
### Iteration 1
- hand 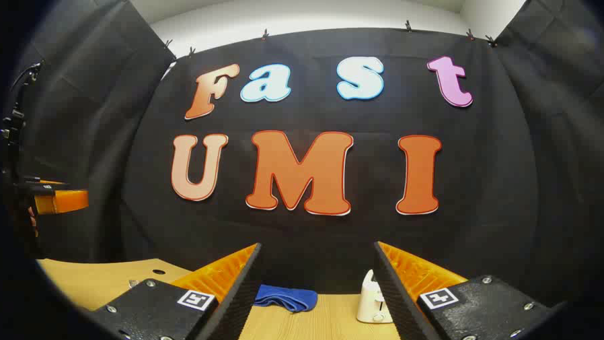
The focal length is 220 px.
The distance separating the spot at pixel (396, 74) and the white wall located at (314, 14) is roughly 119.2 cm.

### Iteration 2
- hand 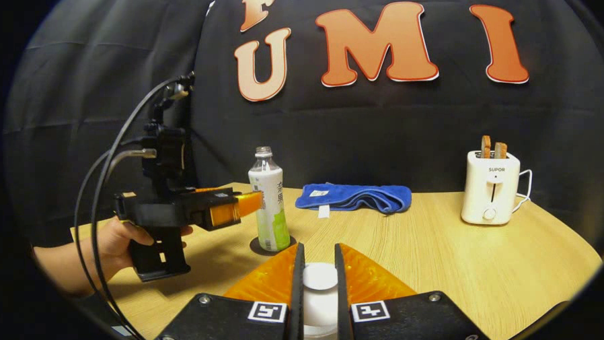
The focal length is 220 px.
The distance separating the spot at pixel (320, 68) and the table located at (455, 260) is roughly 63.5 cm.
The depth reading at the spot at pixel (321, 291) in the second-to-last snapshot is 61.0 cm.
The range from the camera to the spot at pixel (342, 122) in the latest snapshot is 59.6 cm.
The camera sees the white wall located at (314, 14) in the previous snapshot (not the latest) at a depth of 126.9 cm.
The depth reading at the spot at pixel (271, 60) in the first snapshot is 81.8 cm.
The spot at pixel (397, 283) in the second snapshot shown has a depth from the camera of 9.2 cm.
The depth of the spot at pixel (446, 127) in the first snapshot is 56.2 cm.
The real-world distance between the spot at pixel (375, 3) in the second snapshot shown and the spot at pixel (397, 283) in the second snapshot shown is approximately 71.7 cm.
